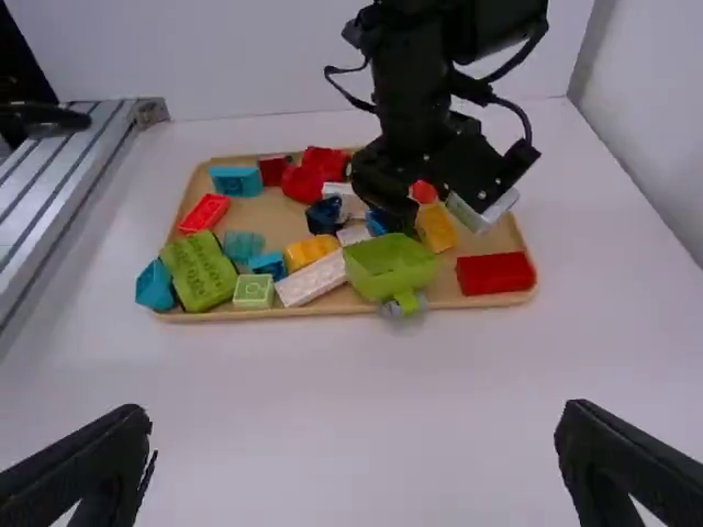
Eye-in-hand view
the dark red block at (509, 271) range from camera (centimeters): 39.8
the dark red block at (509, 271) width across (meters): 0.036
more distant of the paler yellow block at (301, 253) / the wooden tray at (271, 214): wooden tray
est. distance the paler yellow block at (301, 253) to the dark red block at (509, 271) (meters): 0.200
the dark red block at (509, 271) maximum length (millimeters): 71
